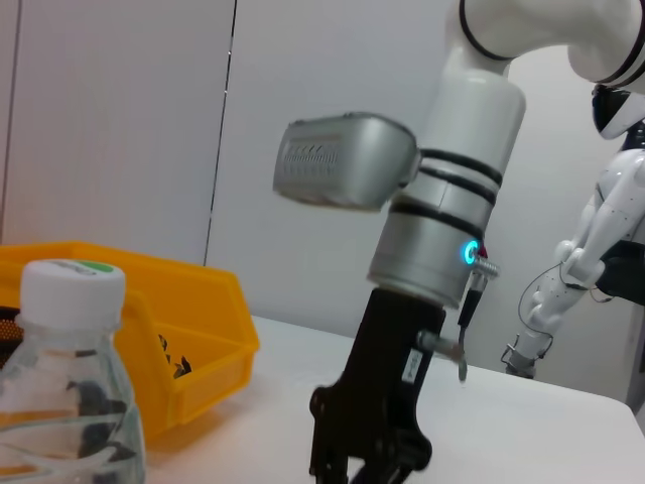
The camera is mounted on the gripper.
Q: Of the point at column 154, row 146 and the point at column 589, row 92, which one is farther from the camera? Answer in JSON.
A: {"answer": "point at column 589, row 92"}
Q: how far away is the point at column 154, row 146 from the point at column 589, row 92
Answer in cm. Answer in JSON.
A: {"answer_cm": 185.2}
Q: I'd like to know how much farther the point at column 544, row 256 is than the point at column 213, row 244 from where the camera is. Answer in cm. Answer in JSON.
A: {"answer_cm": 130.5}
Q: I'd like the distance from the camera to the point at column 296, row 206. Answer in cm. Answer in JSON.
A: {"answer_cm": 92.4}
